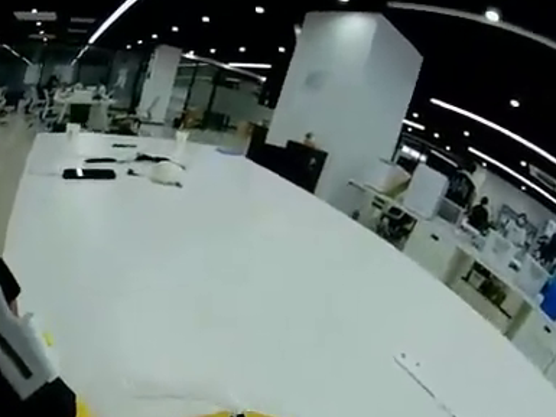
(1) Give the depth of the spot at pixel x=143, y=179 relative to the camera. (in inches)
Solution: 34.7 inches
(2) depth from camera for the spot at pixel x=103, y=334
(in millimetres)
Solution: 304 millimetres
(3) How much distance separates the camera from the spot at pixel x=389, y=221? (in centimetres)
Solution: 358.2 centimetres
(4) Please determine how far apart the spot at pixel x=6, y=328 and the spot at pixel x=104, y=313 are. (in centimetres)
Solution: 29.3 centimetres
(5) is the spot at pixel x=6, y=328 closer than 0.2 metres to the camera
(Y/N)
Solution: Y
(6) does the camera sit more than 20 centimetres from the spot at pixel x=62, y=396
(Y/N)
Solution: N
